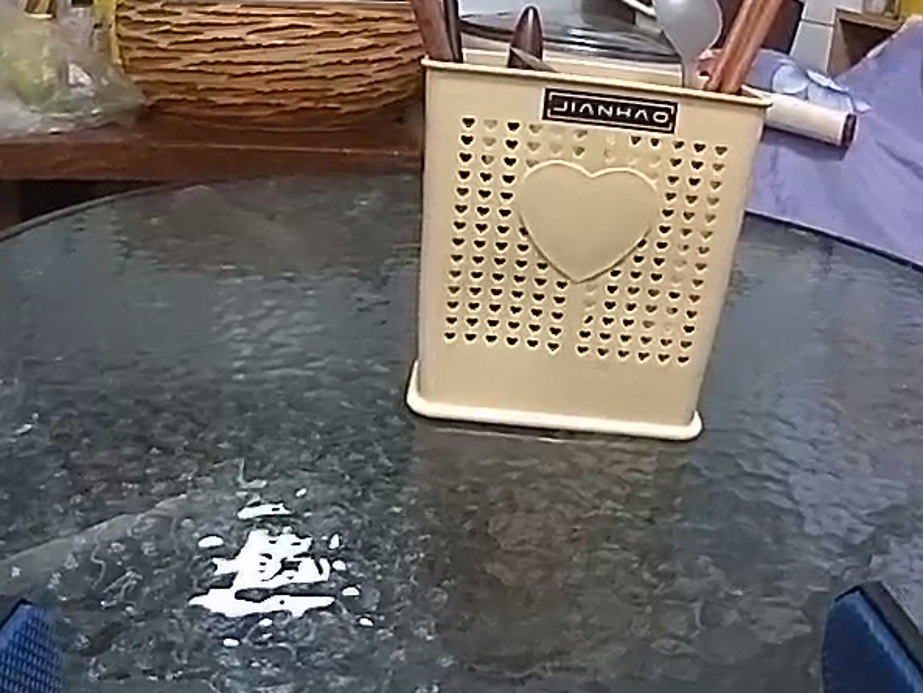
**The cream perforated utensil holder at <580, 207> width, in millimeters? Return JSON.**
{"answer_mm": 129}

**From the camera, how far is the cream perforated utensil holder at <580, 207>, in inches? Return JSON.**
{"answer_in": 14.9}

